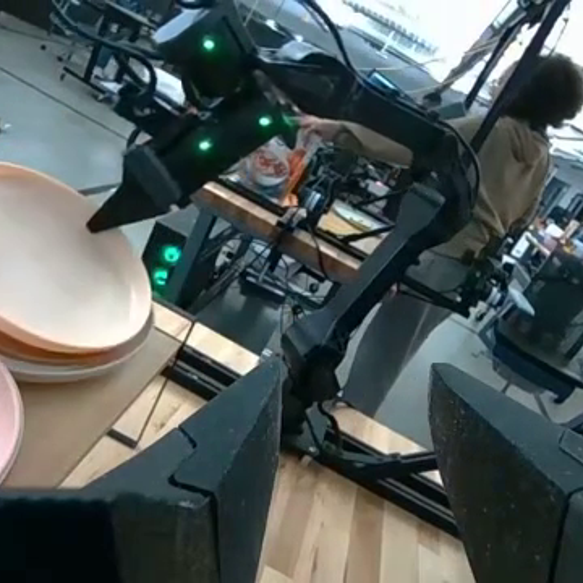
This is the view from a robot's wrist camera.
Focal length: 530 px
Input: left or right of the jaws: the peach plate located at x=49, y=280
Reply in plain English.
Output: Going by the photo, left.
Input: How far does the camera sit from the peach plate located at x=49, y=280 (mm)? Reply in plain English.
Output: Close to 474 mm.
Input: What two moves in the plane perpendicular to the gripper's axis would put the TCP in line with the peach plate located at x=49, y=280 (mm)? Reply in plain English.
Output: Move 252 mm left and 94 mm down.
